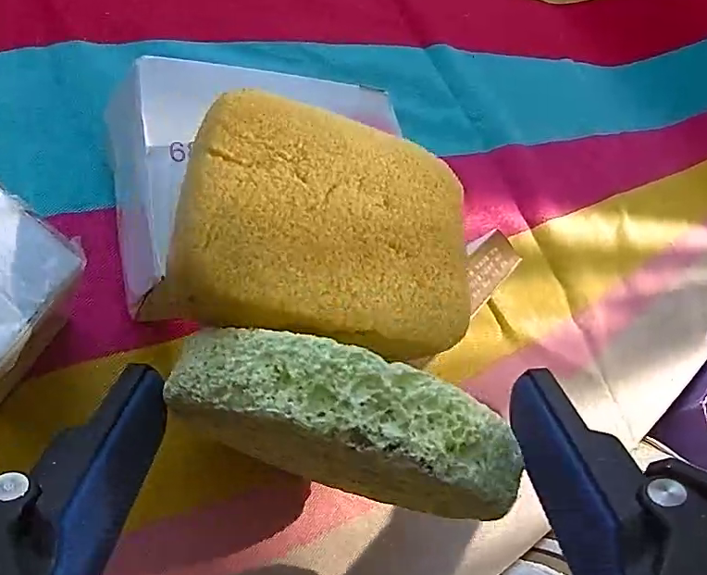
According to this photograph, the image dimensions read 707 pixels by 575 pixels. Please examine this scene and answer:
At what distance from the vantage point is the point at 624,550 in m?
0.069

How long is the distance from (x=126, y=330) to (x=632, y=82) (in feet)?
1.480

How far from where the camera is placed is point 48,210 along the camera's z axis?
14.2 centimetres

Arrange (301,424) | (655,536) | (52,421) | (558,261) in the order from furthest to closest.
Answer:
(558,261) → (52,421) → (301,424) → (655,536)

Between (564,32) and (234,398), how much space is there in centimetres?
41.0

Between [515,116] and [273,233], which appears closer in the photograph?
[273,233]

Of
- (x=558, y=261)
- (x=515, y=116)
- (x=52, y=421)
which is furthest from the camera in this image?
(x=515, y=116)

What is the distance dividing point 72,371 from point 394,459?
0.086 m

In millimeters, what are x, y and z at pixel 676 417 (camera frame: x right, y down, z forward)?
(188, 80, 291)

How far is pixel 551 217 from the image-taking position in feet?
0.890

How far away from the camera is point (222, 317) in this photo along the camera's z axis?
0.333ft

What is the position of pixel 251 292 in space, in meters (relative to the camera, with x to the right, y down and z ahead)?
(-0.018, 0.001, 0.099)

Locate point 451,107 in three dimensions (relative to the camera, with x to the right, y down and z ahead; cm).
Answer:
(4.7, -8.5, 26.1)

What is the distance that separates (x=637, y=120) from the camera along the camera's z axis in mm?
401

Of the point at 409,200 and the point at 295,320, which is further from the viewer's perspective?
the point at 409,200

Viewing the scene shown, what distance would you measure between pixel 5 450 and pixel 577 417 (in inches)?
4.97

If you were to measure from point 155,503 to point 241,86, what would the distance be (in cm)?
11.4

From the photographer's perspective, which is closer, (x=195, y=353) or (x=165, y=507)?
(x=195, y=353)

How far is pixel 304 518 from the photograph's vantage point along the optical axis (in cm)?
15.1

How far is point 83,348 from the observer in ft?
0.445

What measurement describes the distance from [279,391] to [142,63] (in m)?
0.096

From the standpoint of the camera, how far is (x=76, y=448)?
0.283 ft

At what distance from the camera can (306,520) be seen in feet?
0.496
